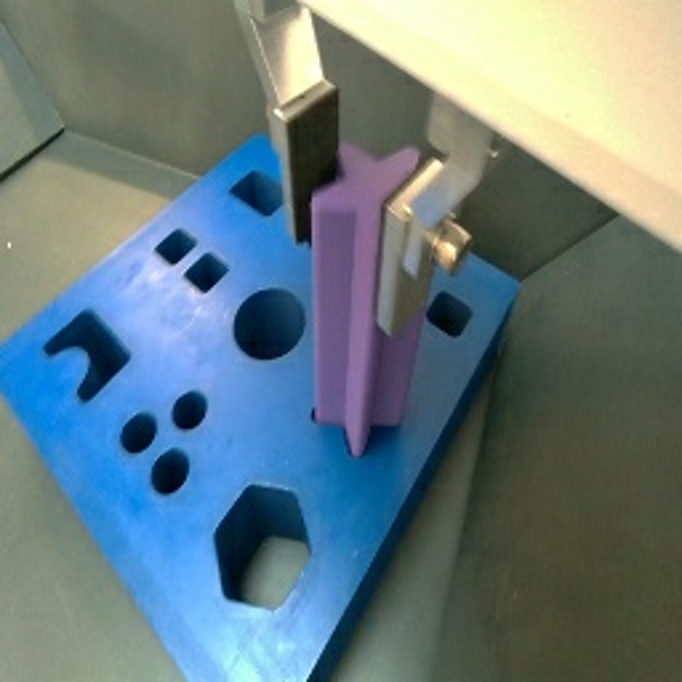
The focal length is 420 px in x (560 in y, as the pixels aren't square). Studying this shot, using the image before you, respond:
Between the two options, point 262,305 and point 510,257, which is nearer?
point 262,305

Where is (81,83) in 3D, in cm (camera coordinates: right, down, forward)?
(-26.9, -20.6, 43.9)

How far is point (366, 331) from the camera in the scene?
153 mm

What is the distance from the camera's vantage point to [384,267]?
0.125 m

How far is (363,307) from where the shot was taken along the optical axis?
0.488 feet

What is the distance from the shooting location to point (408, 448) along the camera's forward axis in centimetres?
20.3

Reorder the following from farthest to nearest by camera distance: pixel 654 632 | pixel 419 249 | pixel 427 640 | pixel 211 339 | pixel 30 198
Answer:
pixel 30 198 > pixel 211 339 > pixel 427 640 > pixel 654 632 > pixel 419 249

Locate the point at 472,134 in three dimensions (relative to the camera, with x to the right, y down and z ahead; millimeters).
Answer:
(32, -36, 95)

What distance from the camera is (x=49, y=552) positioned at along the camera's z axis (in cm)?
23.7

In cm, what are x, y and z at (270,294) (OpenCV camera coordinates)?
(-3.9, -2.2, 26.1)

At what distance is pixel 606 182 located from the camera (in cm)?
7.0

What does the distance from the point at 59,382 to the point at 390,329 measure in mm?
196

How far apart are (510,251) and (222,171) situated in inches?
8.75

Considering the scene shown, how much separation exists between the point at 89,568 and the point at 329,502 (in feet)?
0.480

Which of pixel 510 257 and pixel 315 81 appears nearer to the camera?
pixel 315 81

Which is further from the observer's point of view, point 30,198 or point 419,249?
point 30,198

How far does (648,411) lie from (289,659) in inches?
6.58

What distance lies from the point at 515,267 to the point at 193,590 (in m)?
0.267

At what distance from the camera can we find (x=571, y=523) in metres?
0.176

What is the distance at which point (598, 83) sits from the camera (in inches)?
2.60

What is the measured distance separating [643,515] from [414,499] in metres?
0.094

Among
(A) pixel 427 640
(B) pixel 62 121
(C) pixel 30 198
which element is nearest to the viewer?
(A) pixel 427 640

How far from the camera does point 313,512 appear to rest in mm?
188
